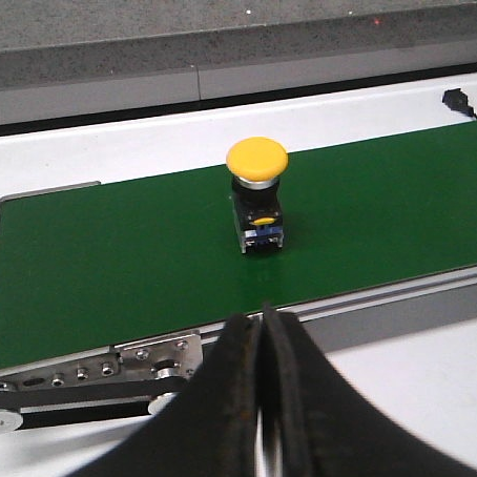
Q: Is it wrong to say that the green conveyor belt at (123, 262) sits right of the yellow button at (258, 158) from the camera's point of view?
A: yes
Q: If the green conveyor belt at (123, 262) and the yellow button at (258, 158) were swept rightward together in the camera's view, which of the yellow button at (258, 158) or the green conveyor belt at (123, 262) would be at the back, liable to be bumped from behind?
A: the green conveyor belt
